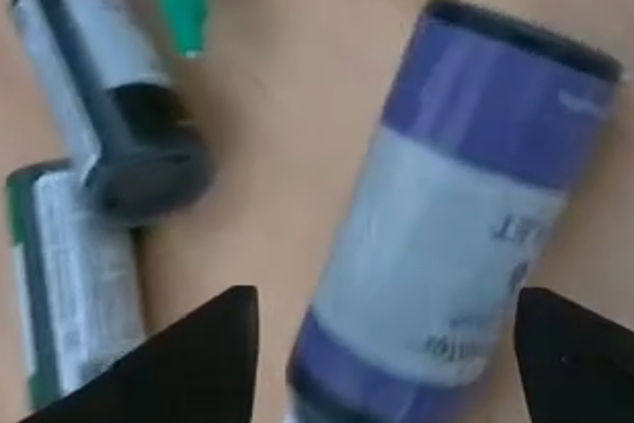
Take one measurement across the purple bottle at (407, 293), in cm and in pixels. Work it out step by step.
True span: about 3.1 cm
Endpoints: (328, 262), (502, 331)
Span in the image = sqrt((502 - 328)^2 + (331 - 262)^2) = 187 px
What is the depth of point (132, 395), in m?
0.068
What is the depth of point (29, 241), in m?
0.187
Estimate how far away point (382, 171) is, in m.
0.108
